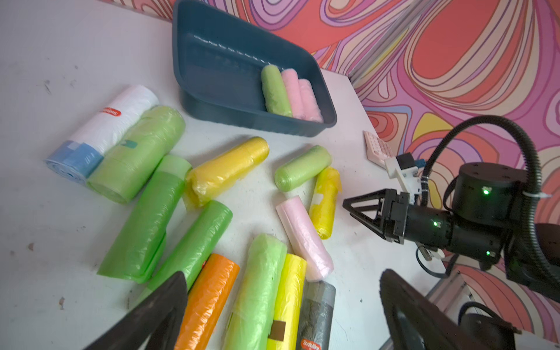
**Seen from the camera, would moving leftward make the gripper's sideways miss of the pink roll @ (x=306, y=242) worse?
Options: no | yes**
yes

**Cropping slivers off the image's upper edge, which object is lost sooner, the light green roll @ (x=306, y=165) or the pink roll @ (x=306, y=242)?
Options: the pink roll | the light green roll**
the light green roll

